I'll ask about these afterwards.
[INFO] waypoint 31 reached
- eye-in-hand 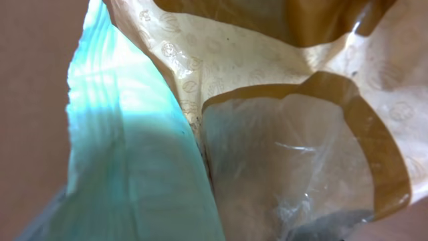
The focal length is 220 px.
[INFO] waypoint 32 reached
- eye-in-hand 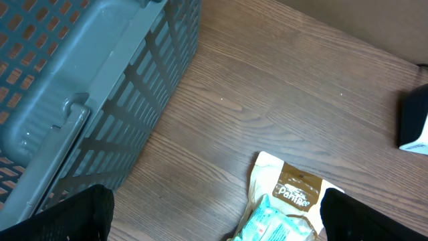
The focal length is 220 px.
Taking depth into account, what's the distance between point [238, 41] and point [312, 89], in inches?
7.1 in
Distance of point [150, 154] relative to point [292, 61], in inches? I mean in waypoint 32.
13.3 in
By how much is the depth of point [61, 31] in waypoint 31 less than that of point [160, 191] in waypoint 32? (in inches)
4.1 in
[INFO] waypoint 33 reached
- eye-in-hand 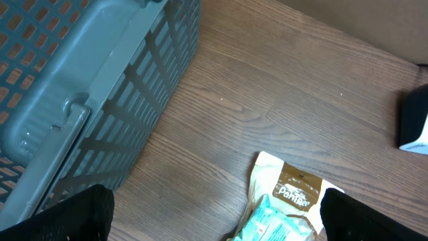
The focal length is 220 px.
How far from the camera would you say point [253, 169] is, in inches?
14.6 in
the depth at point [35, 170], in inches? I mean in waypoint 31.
12.0 in
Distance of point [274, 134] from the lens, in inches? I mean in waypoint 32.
16.3 in
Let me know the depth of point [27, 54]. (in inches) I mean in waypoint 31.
10.5 in
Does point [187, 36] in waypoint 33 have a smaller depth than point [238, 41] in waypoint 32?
yes
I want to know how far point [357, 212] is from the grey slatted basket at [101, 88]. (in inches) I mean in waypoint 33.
6.9 in
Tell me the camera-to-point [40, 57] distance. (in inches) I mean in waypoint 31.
11.0 in
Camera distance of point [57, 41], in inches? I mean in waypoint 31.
11.3 in
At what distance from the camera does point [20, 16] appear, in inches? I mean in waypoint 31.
9.9 in
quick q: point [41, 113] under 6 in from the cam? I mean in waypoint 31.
no
